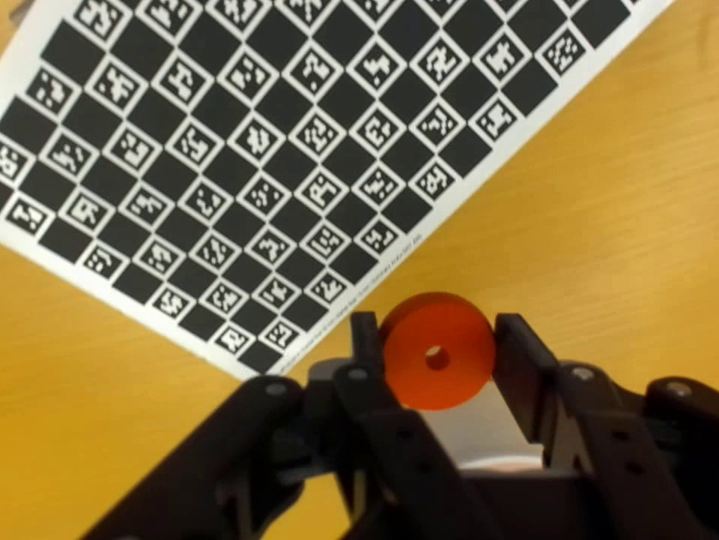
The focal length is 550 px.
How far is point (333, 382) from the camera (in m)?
0.123
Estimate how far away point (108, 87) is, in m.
0.236
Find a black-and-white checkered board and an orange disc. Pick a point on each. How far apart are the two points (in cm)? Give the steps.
Black-and-white checkered board: at (232, 166), depth ≈ 25.8 cm
Orange disc: at (440, 327), depth ≈ 16.2 cm
Offset across the image ≈ 10.4 cm
Depth offset = 25.8 − 16.2 = 9.6 cm
Straight-line distance = √(offset across the image² + depth offset²) = √(10.4² + 9.6²) = 14.2 cm
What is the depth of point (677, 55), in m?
0.256
